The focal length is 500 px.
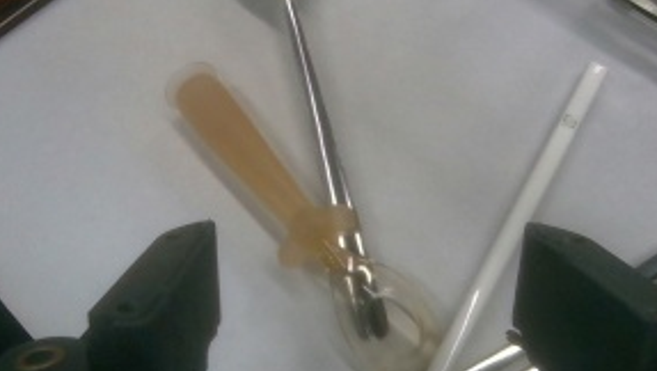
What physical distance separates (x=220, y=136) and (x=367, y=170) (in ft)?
0.171

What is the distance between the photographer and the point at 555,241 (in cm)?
8.9

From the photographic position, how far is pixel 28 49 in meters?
0.203

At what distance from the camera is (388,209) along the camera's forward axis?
0.560ft

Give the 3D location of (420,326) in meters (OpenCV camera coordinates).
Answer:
(0.029, 0.044, 0.154)

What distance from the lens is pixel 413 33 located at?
0.662 feet

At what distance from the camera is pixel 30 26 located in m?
0.208

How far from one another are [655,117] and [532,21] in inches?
2.32

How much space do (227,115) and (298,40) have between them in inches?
1.66

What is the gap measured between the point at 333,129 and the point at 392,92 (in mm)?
27

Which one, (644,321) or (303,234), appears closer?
(644,321)

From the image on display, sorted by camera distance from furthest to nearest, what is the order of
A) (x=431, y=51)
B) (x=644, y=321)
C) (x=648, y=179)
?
(x=431, y=51) > (x=648, y=179) > (x=644, y=321)

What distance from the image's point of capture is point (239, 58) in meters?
0.199

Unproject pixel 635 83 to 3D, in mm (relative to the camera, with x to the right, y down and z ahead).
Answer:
(115, -38, 189)

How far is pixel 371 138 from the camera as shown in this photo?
182mm

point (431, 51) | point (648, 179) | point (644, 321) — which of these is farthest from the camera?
point (431, 51)

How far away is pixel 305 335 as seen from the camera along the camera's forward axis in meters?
0.153

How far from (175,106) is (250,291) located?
7.8 centimetres

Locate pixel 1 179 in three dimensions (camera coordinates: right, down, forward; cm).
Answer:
(-11.8, -0.2, 17.8)

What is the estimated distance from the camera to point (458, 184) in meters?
0.174

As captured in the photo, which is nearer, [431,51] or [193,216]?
[193,216]

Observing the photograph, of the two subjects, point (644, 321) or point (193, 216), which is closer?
point (644, 321)

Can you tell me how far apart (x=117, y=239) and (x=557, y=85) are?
0.553ft
